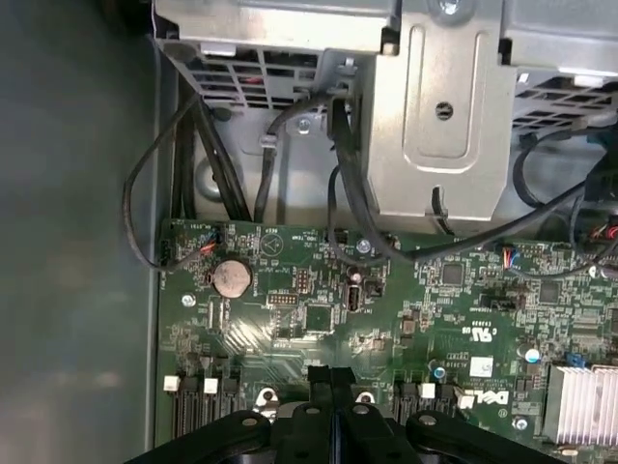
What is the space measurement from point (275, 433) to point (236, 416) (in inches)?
0.48

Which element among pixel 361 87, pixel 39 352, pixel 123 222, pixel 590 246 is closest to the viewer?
pixel 39 352

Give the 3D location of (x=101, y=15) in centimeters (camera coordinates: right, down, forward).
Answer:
(-7.5, -8.0, 13.7)

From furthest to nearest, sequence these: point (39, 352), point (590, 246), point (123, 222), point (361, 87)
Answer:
point (590, 246) → point (123, 222) → point (361, 87) → point (39, 352)

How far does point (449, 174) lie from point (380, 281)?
0.10m

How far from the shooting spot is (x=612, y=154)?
0.16 m

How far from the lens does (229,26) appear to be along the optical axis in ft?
0.41

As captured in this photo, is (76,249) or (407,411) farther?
(407,411)

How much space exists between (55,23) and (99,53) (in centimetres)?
2.6

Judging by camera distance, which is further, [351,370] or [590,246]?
[590,246]

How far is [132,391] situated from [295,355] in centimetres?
8.6

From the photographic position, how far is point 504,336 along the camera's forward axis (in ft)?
0.72

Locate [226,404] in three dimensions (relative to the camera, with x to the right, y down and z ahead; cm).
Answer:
(-4.6, 9.4, 21.4)

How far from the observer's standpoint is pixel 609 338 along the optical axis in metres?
0.22

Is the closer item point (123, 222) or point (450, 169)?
point (450, 169)

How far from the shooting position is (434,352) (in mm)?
220

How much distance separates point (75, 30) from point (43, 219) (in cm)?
6.3

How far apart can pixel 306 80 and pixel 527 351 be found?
0.618ft

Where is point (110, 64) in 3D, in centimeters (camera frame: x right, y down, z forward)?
(-7.7, -6.6, 14.6)

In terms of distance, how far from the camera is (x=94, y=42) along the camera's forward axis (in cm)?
13.3

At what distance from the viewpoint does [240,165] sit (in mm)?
223

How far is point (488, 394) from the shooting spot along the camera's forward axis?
0.22 m

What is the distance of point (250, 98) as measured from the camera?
192mm
